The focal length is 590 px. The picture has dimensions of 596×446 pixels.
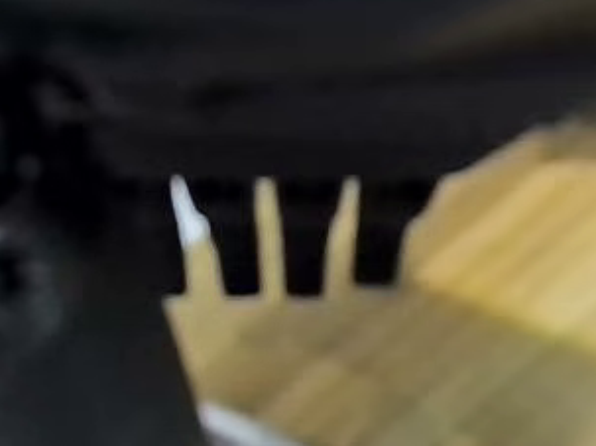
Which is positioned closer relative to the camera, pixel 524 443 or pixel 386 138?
pixel 386 138

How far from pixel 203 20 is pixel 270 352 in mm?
206

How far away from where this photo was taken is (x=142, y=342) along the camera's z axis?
0.067 m

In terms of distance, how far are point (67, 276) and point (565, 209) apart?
176mm

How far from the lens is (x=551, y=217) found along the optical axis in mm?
197

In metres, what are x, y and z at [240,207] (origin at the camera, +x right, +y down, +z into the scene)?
(-0.011, -0.003, 0.110)

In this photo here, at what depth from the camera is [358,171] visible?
0.069m

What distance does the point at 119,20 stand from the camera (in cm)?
4.8

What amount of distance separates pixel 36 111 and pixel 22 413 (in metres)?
0.031

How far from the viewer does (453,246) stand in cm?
23.5

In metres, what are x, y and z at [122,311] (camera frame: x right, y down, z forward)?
(-0.020, 0.010, 0.065)

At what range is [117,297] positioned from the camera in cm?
6.4

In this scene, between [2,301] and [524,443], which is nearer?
[2,301]

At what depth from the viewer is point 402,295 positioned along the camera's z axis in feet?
0.766

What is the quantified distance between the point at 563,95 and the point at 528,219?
0.163 meters

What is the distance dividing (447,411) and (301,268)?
6.7 centimetres

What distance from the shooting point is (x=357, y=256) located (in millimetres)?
123

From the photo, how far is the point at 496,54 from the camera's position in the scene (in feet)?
0.166

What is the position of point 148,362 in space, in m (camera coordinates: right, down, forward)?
(-0.018, 0.017, 0.068)

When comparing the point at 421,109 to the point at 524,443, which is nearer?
the point at 421,109
